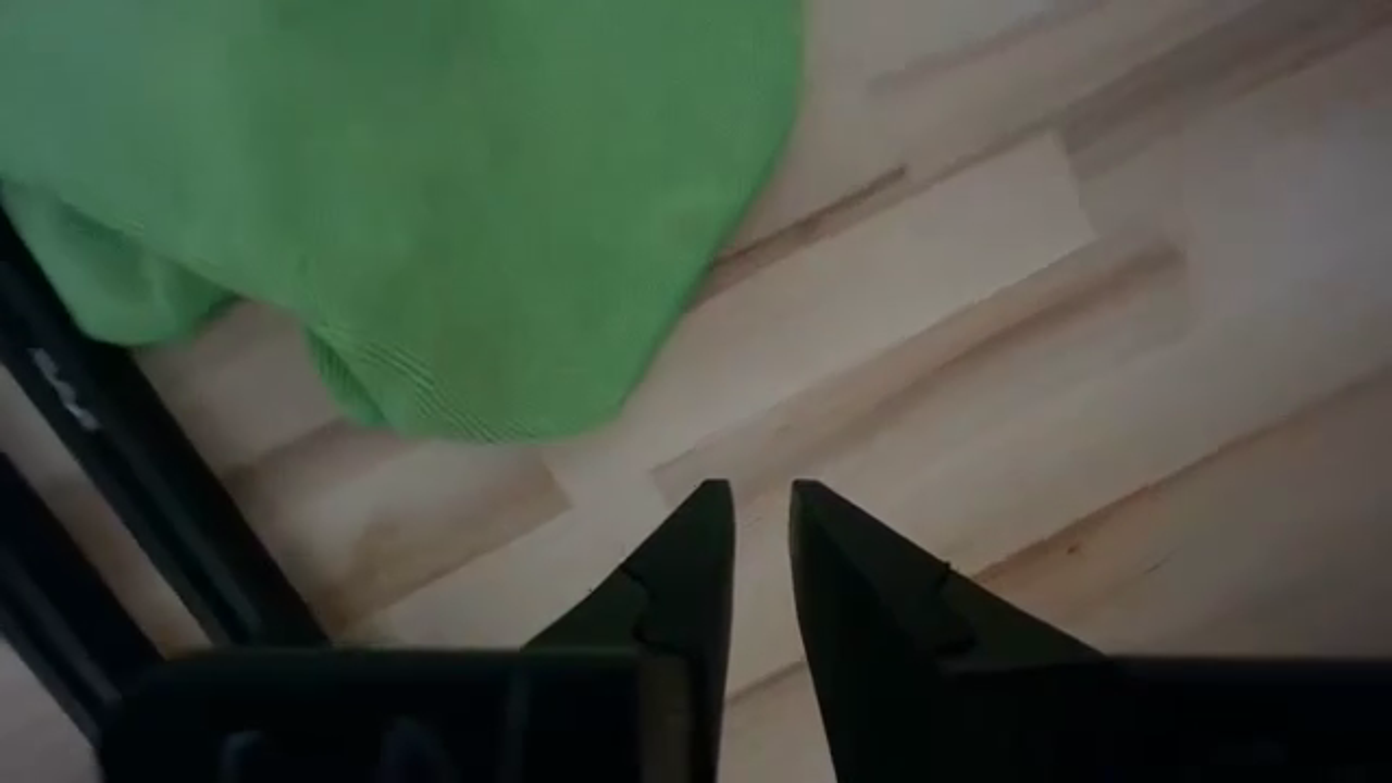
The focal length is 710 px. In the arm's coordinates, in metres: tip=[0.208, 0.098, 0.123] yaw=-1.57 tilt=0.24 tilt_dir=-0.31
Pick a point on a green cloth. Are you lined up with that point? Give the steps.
Green cloth: at (451, 172)
Where the gripper would land: (702, 403)
Offset right in the image ≈ -0.075 m
Offset up in the image ≈ 0.072 m
Image right, in the arm's axes = (cos(yaw), sin(yaw)) = (cos(-1.57), sin(-1.57)) = (0.001, -1.000)
Image up, in the arm's axes = (-sin(yaw), cos(yaw)) = (1.000, 0.001)
Move = offset right · image right + offset up · image up = -0.075 · (0.001, -1.000) + 0.072 · (1.000, 0.001) = (0.072, 0.075) m
Target = tip + move = (0.208, 0.098) + (0.072, 0.075) = (0.280, 0.173) m
Length of the move = √(0.072² + 0.075²) = 0.104 m
Lined up (within 0.02 m)? 0.104 ≥ 0.02, so no
